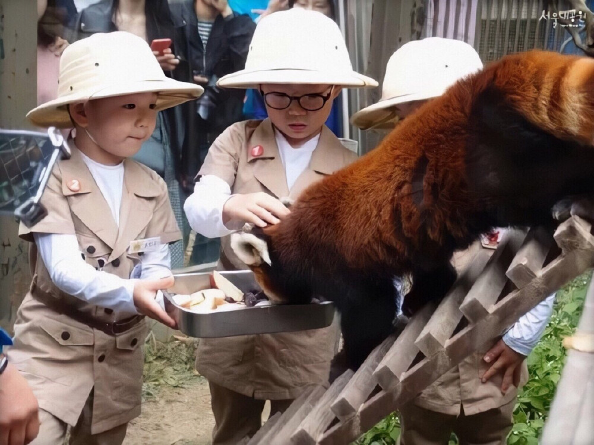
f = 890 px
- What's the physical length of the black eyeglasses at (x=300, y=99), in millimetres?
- 120 mm.
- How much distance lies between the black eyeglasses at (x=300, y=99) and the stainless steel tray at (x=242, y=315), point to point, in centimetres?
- 45.0 cm.
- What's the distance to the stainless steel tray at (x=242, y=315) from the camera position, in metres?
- 1.448 m.
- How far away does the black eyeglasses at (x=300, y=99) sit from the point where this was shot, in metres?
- 1.663 m.
